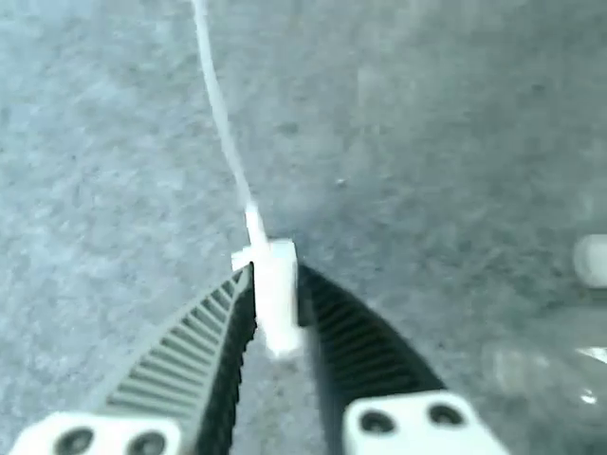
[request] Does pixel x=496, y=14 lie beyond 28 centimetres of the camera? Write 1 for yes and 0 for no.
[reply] 0
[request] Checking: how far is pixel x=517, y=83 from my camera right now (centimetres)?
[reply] approx. 16.0 centimetres
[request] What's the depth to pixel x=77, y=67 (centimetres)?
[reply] approx. 17.5 centimetres
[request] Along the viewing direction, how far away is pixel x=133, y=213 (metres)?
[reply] approx. 0.177 metres
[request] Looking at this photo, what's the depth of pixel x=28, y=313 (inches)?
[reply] approx. 7.2 inches
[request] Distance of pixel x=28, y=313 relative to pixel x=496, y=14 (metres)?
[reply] approx. 0.222 metres
